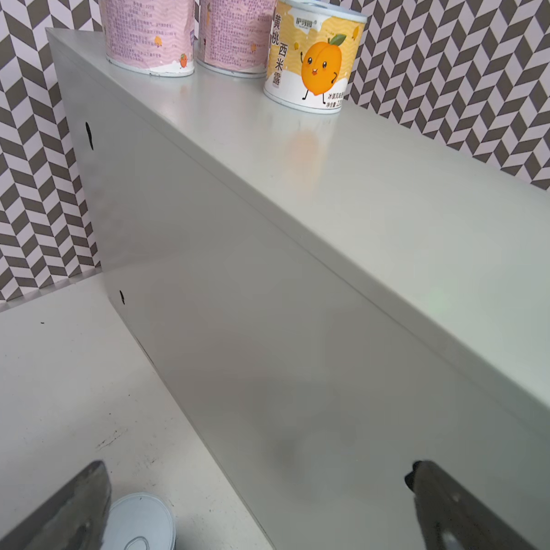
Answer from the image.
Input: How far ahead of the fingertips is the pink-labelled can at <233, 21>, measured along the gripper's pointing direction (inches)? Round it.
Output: In the pointing direction, the distance still to close between the jaws and the pink-labelled can at <233, 21> is 11 inches.
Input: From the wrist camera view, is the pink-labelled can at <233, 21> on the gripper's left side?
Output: Yes.
